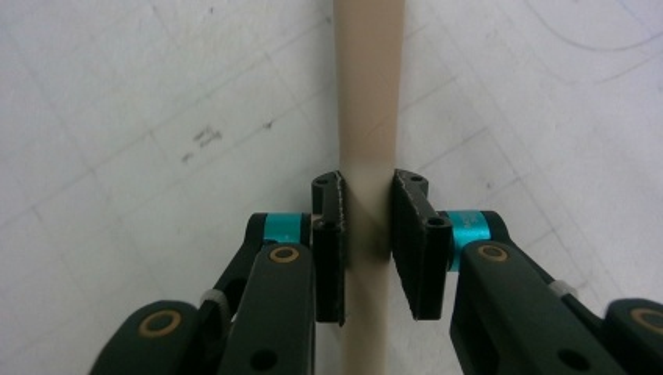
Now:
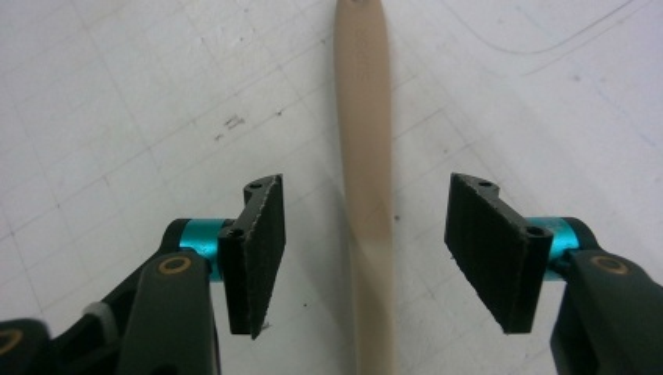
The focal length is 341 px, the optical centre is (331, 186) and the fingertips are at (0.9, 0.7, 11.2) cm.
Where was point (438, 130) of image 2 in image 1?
[481, 156]
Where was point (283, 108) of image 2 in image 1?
[274, 118]
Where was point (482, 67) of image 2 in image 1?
[545, 68]
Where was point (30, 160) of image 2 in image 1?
out of view
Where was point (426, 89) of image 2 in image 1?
[468, 98]
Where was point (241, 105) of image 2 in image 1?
[216, 112]
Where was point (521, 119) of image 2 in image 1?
[590, 145]
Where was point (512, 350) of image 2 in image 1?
out of view
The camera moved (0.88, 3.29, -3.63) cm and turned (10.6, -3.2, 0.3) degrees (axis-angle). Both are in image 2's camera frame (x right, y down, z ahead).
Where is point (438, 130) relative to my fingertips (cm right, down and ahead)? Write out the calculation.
In image 1: (481, 156)
Lens distortion: small
Corrected for the turn = (481, 156) rotated by (-10.6, 3.2, -0.3) degrees = (504, 218)
Shift in y = 218 − 130 = 88 px
Pixels from centre = 218 − 186 = 32 px
Depth = (focal length × move down − pixels from centre × move ahead) ÷ shift = (341 × 3.29 − 32 × (-3.63)) ÷ 88 = (1121.89 − (-116.16)) ÷ 88 = 1238.05 ÷ 88 = 14.1 cm
Right of the camera = (x − centre x) × depth ÷ focal length = (438 − 331) × 14.1 ÷ 341 = 4.4 cm
Down from the camera = (y − centre y) × depth ÷ focal length = (130 − 186) × 14.1 ÷ 341 = -2.3 cm
Offset = (right, down, depth) − fingertips = (4.4, -2.3, 14.1) − (0.9, 0.7, 11.2) = (3.5, -3.0, 2.9) cm
Between the fingers? no
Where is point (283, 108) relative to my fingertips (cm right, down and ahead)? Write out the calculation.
In image 1: (274, 118)
Lens distortion: small
Corrected for the turn = (274, 118) rotated by (-10.6, 3.2, -0.3) degrees = (294, 182)
Shift in y = 182 − 108 = 74 px
Pixels from centre = 182 − 186 = -4 px
Depth = (focal length × move down − pixels from centre × move ahead) ÷ shift = (341 × 3.29 − (-4) × (-3.63)) ÷ 74 = (1121.89 − 14.52) ÷ 74 = 1107.37 ÷ 74 = 15.0 cm
Right of the camera = (x − centre x) × depth ÷ focal length = (283 − 331) × 15.0 ÷ 341 = -2.1 cm
Down from the camera = (y − centre y) × depth ÷ focal length = (108 − 186) × 15.0 ÷ 341 = -3.4 cm
Offset = (right, down, depth) − fingertips = (-2.1, -3.4, 15.0) − (0.9, 0.7, 11.2) = (-3.0, -4.1, 3.8) cm
Between the fingers? no
